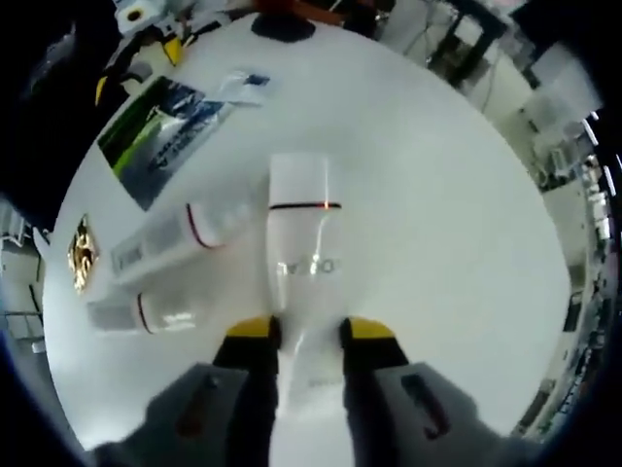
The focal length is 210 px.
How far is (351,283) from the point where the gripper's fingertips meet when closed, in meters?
0.026

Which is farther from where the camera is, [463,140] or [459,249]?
[463,140]

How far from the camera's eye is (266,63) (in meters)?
0.163

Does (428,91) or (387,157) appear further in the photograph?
(428,91)

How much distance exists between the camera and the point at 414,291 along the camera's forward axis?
13.2 centimetres

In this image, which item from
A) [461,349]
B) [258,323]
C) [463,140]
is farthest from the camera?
[463,140]

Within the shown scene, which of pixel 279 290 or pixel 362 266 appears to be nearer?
pixel 279 290

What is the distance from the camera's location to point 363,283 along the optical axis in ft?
0.427

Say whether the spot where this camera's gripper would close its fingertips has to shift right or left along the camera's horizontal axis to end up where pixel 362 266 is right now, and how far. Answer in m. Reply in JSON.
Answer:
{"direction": "right", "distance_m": 0.024}

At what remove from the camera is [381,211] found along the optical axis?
141 mm

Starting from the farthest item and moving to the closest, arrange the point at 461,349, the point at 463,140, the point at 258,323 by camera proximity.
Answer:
the point at 463,140 > the point at 461,349 > the point at 258,323

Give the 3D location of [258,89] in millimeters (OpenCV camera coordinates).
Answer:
(-48, -130, 152)

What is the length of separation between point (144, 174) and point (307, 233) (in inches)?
5.91

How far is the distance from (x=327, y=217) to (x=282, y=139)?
7.5 centimetres

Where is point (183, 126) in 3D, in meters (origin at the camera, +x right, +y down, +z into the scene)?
(-0.112, -0.092, 0.137)

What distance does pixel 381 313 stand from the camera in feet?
0.418

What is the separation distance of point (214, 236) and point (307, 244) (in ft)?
0.171

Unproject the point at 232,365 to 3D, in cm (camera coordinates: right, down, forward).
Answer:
(-3.0, 5.4, 6.4)

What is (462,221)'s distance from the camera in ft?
0.483

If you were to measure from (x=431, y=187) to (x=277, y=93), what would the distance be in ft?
0.526

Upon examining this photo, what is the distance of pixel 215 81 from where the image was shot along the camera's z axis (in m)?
0.153

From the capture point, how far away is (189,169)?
0.134 meters

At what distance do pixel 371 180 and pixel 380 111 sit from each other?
0.259 feet

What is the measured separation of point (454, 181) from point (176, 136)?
257 mm

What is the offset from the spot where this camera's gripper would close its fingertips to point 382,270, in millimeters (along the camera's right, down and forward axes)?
(39, -27, 5)

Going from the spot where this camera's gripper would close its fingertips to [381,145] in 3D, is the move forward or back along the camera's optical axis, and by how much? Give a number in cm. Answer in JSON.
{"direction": "forward", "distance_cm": 2.4}

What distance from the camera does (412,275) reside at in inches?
5.28
